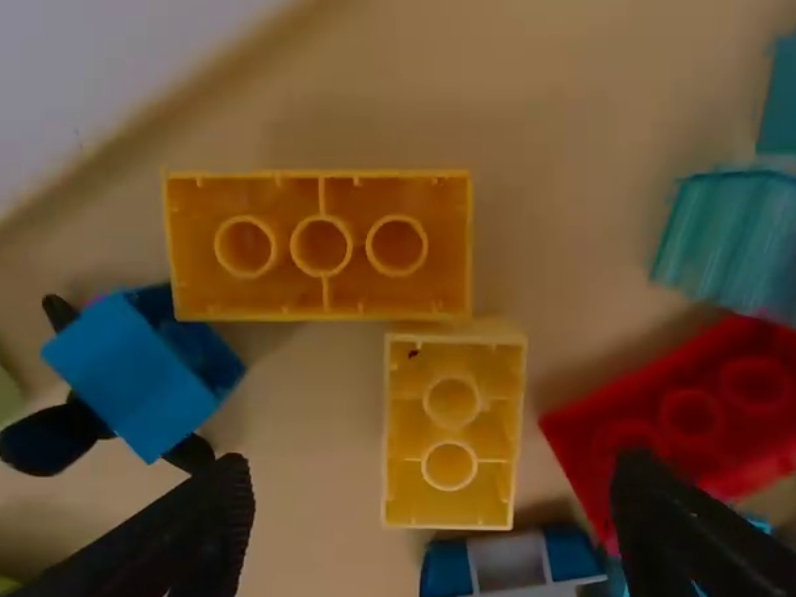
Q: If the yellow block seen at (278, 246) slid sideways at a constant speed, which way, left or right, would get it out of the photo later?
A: Right.
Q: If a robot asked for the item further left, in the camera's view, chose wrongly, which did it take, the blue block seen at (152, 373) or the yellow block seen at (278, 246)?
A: The yellow block.
